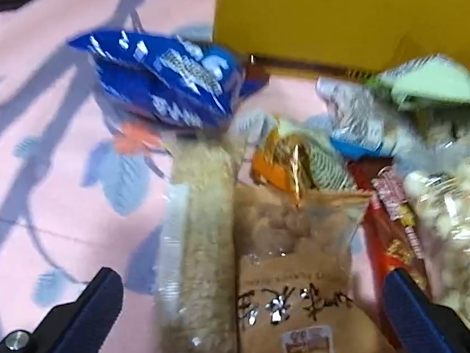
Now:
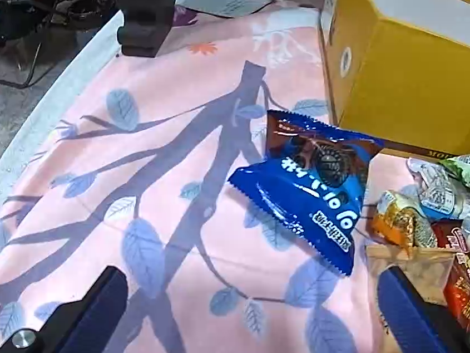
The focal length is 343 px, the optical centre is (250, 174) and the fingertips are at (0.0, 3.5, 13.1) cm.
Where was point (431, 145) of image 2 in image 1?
[348, 60]
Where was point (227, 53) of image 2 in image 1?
out of view
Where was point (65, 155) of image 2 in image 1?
out of view
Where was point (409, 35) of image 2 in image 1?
out of view
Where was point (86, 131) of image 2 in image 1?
out of view
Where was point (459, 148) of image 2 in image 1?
[388, 63]
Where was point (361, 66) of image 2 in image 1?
out of view
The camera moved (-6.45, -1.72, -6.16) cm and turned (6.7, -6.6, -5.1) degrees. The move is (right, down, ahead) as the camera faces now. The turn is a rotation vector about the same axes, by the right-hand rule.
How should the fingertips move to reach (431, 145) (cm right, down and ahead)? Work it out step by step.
In image 1: (348, 60)
Lens distortion: too large to triangulate
Depth: about 26.7 cm
Right of the camera: about 15.7 cm
Down from the camera: about -2.5 cm
From the fingertips = (right, down, depth) - fingertips = (15.7, -2.5, 26.7) - (0.0, 3.5, 13.1) = (15.7, -6.0, 13.6) cm
Between the fingers? no
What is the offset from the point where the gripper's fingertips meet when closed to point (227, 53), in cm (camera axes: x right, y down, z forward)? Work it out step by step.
In image 1: out of view, so can't triangulate
Depth: about 34.4 cm
Right of the camera: about -2.5 cm
Down from the camera: about -12.8 cm
From the fingertips = (right, down, depth) - fingertips = (-2.5, -12.8, 34.4) - (0.0, 3.5, 13.1) = (-2.5, -16.3, 21.3) cm
Between the fingers? no
